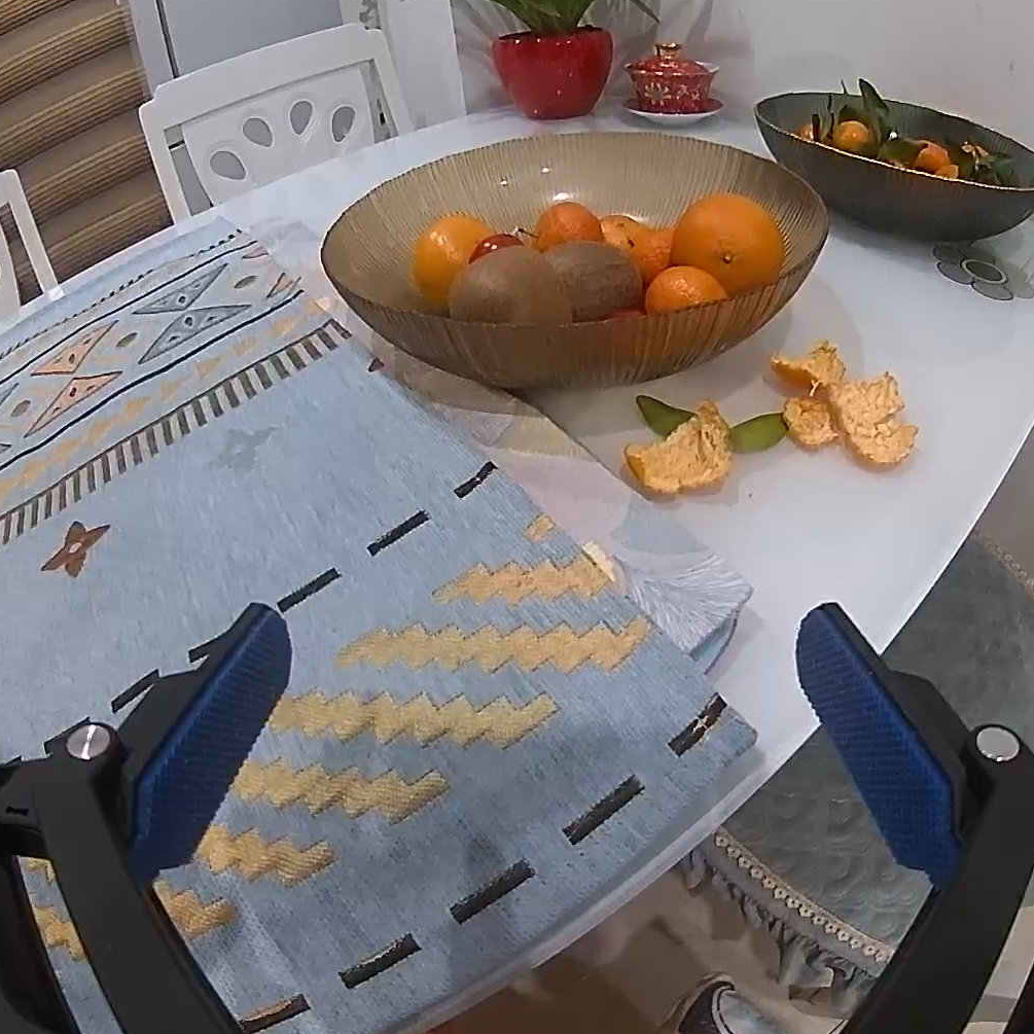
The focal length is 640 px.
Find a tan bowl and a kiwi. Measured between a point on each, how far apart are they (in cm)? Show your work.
Tan bowl: at (650, 179), depth: about 41.3 cm
Kiwi: at (513, 285), depth: about 27.7 cm
Gap across the image: about 14.2 cm
Depth gap = 41.3 - 27.7 = 13.6 cm
Straight-line distance = sqrt(gap across the image^2 + depth gap^2) = sqrt(14.2^2 + 13.6^2) = 19.7 cm
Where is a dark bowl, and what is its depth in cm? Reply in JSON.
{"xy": [925, 207], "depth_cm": 35.8}
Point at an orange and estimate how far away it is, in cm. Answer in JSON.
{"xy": [724, 235], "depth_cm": 29.8}
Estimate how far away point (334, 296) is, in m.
0.393
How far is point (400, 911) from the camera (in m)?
0.137
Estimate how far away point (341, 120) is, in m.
0.797
